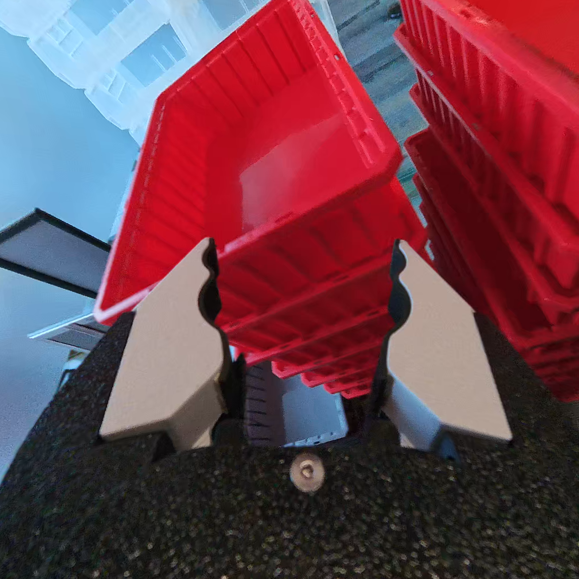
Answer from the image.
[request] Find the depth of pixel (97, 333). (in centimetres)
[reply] 66.9 cm.
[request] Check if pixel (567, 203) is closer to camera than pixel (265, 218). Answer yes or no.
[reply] Yes.
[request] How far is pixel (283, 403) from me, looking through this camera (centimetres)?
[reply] 84.3 cm.
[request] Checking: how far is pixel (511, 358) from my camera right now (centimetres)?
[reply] 7.3 cm.
